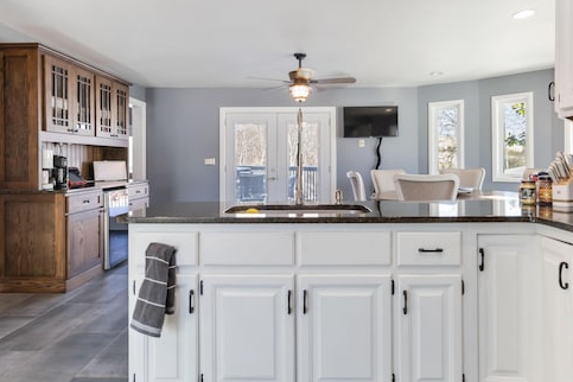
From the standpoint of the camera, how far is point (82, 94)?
467 cm

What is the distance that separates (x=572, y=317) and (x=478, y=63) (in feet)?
14.9

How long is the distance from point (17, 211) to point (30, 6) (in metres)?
1.71

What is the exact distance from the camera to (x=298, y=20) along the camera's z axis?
149 inches

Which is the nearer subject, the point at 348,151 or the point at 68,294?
the point at 68,294

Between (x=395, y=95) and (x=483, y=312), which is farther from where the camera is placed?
(x=395, y=95)

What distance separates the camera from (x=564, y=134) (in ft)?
18.4

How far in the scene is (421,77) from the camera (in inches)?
246

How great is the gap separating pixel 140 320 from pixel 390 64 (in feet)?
15.2

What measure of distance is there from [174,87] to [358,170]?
3.29 m

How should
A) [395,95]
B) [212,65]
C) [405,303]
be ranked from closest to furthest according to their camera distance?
[405,303], [212,65], [395,95]

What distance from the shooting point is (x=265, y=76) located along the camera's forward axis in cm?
606

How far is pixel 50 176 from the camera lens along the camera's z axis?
423 centimetres

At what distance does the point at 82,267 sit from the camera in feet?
13.7

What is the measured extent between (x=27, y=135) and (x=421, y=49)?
13.2 ft

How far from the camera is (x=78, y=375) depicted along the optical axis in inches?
92.5

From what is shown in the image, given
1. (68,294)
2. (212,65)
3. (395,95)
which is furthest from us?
(395,95)

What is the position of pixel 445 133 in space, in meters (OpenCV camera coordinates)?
(2.57, -0.93, 6.90)

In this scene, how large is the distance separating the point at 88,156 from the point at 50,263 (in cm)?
216

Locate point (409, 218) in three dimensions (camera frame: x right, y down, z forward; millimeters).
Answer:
(527, 118, 1834)

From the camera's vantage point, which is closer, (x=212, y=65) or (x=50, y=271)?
(x=50, y=271)

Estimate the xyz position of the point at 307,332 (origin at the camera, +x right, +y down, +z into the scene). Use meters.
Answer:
(0.09, 0.61, 1.89)

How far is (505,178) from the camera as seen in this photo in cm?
625
